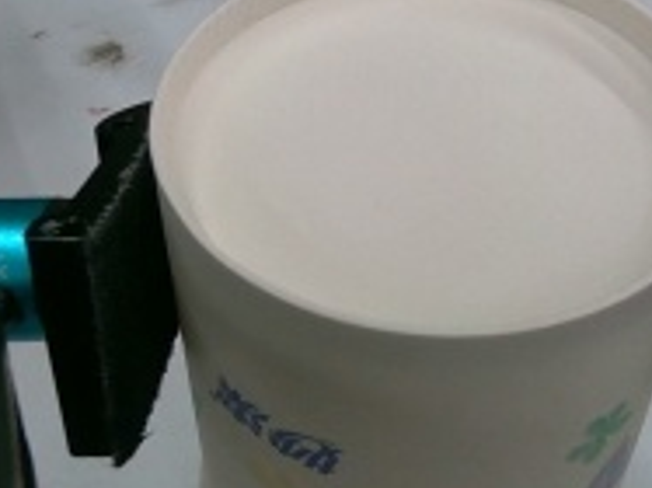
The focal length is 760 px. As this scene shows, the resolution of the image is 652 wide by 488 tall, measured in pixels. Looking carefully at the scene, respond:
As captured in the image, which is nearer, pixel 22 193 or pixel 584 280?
pixel 584 280

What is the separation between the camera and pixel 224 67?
0.091 metres

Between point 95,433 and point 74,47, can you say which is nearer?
point 95,433

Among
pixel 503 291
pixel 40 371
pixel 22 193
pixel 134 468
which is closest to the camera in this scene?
pixel 503 291

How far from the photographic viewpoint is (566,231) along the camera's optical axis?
7.6cm

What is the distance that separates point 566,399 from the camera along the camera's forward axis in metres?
0.075

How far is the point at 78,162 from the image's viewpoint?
33.9 centimetres

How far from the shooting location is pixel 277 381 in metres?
0.078

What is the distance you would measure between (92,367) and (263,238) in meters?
0.023

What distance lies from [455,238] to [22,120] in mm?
337

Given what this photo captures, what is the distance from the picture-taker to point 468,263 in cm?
7.5

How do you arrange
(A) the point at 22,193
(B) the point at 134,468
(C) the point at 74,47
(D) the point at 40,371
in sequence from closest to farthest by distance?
(B) the point at 134,468
(D) the point at 40,371
(A) the point at 22,193
(C) the point at 74,47

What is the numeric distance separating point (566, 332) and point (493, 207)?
0.017 m

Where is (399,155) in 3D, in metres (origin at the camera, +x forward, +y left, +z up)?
(0.083, -0.008, 0.010)

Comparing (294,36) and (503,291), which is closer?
(503,291)

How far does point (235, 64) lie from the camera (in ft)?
0.300

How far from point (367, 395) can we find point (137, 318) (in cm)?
2.9

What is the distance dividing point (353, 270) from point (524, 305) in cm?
1.7

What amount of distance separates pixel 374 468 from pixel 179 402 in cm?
17.4

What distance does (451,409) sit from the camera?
7.3 cm

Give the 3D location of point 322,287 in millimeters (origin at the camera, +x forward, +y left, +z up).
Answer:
(73, 0, -4)

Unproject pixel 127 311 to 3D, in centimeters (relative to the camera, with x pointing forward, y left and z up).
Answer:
(8.4, 2.1, -0.7)

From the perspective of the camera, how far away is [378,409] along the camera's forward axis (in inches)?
2.91
